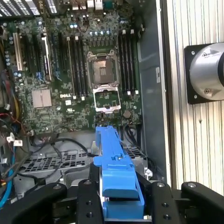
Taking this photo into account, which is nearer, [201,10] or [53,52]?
[53,52]

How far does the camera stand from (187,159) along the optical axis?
0.570m

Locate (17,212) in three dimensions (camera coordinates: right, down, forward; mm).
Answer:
(-44, 47, 81)

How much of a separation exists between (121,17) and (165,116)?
0.281 m

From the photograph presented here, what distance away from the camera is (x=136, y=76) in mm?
486

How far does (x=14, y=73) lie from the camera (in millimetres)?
429

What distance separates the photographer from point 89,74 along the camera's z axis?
1.528ft

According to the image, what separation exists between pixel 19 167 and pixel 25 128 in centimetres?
9.7

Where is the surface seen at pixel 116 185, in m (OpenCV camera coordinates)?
(0.003, 0.044, 0.109)

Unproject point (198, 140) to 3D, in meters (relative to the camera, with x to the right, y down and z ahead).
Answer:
(0.257, 0.085, 0.570)

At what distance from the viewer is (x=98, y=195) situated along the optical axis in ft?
0.324

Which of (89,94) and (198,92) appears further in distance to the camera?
(198,92)

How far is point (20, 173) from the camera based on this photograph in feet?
1.291

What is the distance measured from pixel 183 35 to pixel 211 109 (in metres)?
0.231

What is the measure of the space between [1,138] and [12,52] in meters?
0.206

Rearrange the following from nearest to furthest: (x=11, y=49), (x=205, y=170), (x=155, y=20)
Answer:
1. (x=155, y=20)
2. (x=11, y=49)
3. (x=205, y=170)

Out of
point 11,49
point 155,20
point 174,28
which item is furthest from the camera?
point 174,28

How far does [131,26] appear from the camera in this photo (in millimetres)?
470

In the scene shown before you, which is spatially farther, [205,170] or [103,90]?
[205,170]

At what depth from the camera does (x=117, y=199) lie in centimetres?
10.7

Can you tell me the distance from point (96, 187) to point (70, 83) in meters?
0.386

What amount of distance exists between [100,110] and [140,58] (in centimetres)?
16.4

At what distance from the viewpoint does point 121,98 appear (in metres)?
0.485
